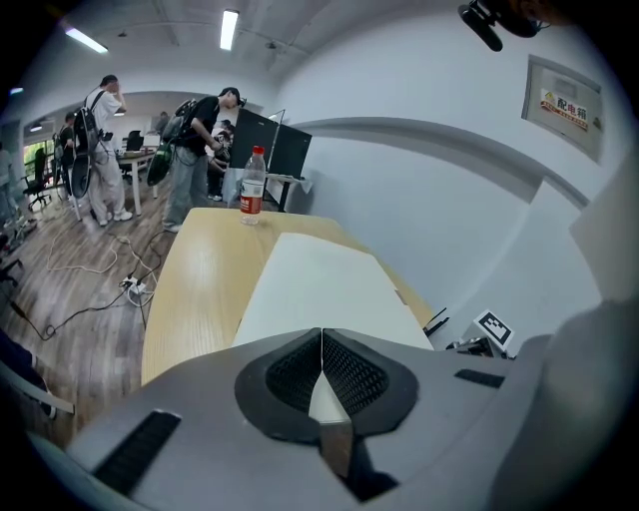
In camera coordinates, point (278, 148) has a depth of 47 in.
From where the picture was taken, point (378, 181) is about 42 in away.
Between point (222, 265) and point (379, 183), the nearer to the camera turns out to be point (222, 265).
As far as I can tell, point (319, 196) is 66 in from the camera.
The range from the camera to point (265, 201) is 106 in.
The distance separating point (278, 148) and point (367, 190) is roughly 36 in.
From where the picture was taken, point (367, 190) is about 46 in away.
